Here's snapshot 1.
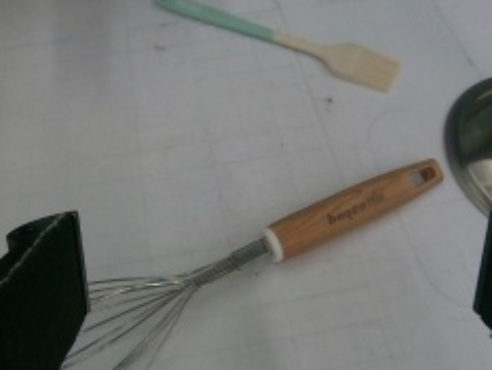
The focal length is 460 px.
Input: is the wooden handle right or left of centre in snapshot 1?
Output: right
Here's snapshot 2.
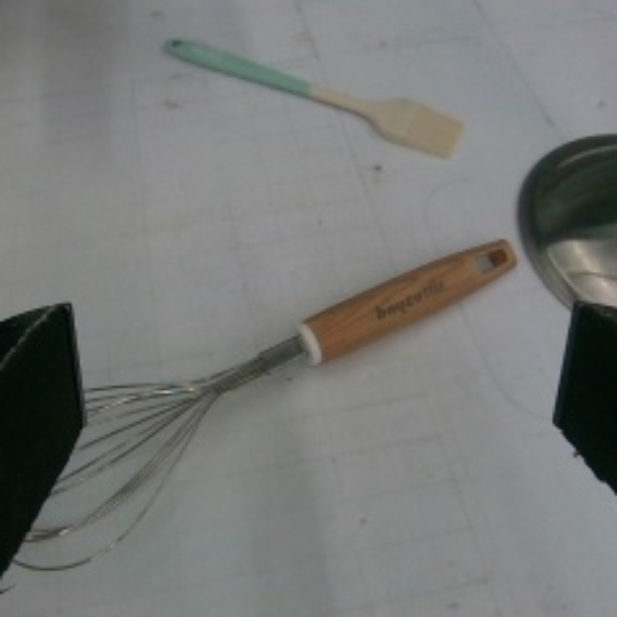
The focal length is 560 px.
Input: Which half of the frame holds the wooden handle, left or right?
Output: right
